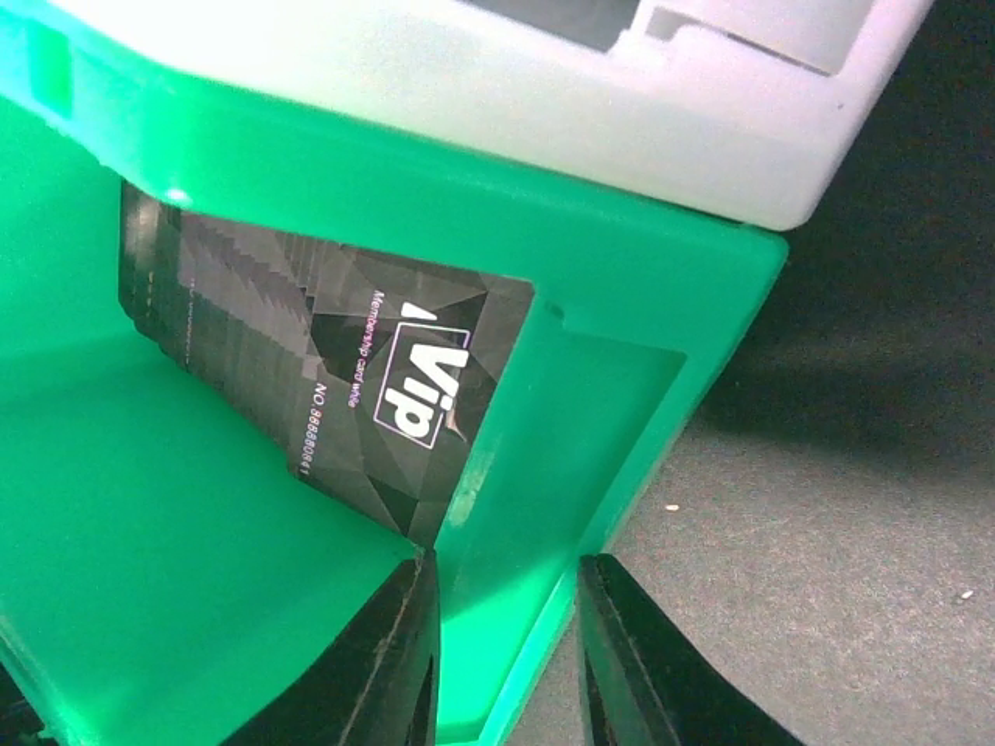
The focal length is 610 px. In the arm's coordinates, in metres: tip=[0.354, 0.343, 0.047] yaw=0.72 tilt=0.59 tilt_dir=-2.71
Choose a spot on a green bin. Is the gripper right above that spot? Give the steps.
Green bin: at (607, 404)
Spot straight below the gripper: (508, 586)
Gap right in the image ~ 0.014 m
Gap up in the image ~ 0.033 m
Image right, in the arm's axes = (cos(yaw), sin(yaw)) = (cos(0.72), sin(0.72)) = (0.752, 0.659)
Image up, in the arm's axes = (-sin(yaw), cos(yaw)) = (-0.659, 0.752)
Move = gap right * image right + gap up * image up = 0.014 * (0.752, 0.659) + 0.033 * (-0.659, 0.752) = (-0.011, 0.034) m
Target = tip + move = (0.354, 0.343) + (-0.011, 0.034) = (0.343, 0.377) m
Distance to move = sqrt((-0.011)**2 + 0.034**2) = 0.036 m
Lined up (within 0.02 m)? 0.036 >= 0.02, so no
